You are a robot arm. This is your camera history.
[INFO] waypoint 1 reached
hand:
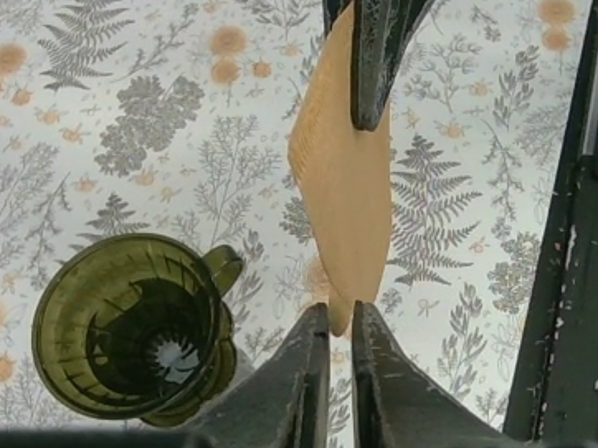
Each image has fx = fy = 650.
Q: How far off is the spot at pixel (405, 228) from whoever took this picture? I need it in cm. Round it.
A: 59cm
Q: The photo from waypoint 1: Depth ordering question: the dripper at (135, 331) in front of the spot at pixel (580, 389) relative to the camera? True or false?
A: True
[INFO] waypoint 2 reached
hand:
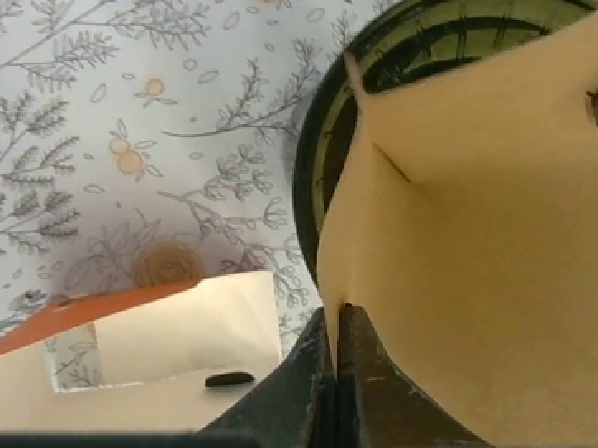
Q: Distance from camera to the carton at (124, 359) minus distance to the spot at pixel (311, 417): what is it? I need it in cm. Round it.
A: 29cm
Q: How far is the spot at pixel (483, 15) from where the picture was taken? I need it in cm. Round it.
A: 16cm
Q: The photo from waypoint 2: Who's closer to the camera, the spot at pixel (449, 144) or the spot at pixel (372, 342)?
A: The spot at pixel (372, 342)
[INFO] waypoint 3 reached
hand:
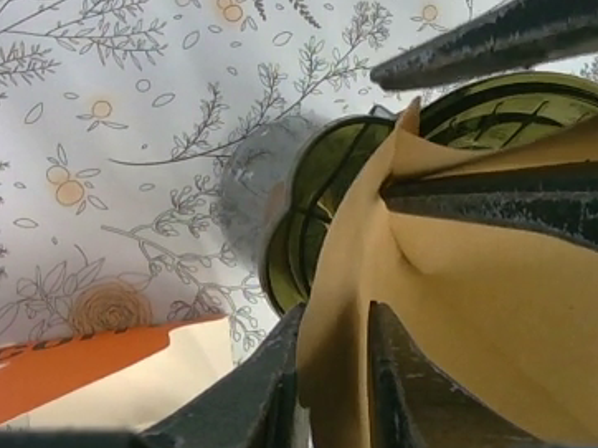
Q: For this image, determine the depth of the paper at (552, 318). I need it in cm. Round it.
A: 17cm
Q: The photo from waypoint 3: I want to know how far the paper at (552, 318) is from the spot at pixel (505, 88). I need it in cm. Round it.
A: 6cm
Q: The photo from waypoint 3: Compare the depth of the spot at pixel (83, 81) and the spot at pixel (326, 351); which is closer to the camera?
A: The spot at pixel (326, 351)
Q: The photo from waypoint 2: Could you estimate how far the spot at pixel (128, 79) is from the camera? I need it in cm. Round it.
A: 35cm
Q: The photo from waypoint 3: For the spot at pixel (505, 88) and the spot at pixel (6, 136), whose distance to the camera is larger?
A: The spot at pixel (6, 136)
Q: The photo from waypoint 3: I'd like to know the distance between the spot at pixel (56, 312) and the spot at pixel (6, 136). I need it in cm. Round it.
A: 9cm
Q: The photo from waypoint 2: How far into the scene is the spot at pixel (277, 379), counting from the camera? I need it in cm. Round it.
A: 10cm
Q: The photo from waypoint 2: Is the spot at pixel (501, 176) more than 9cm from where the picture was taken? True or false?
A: True
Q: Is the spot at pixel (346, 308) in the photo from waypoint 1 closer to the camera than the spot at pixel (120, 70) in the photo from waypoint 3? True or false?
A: True
